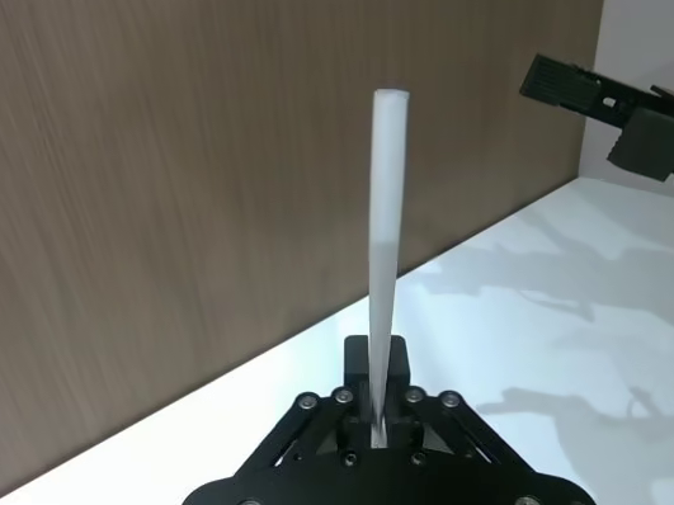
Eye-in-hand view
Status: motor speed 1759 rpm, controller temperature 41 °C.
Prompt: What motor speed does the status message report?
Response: 1759 rpm

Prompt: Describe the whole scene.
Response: A black gripper at the bottom of the view holds a thin white stick-like object upright. Behind it, a brown wood-grain panel meets a smooth white surface with soft shadows on it. Another black mechanical part reaches in from the upper right.

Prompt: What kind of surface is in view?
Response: A smooth white surface beside a brown wood-grain panel

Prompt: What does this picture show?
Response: A black gripper holding a slender white stick-like object in front of a wood-grain panel and a white surface.

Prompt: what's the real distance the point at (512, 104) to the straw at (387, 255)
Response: Between the point at (512, 104) and the straw at (387, 255), the distance is 55.3 cm.

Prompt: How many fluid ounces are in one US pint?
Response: 16 US fluid ounces

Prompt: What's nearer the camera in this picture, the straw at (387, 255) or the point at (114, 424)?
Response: When the straw at (387, 255) and the point at (114, 424) are compared by distance to the camera, the closer is the straw at (387, 255).

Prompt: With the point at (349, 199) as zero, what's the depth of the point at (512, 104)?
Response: Taking the point at (349, 199) as the reference, the point at (512, 104) is farther away by 12.9 cm.

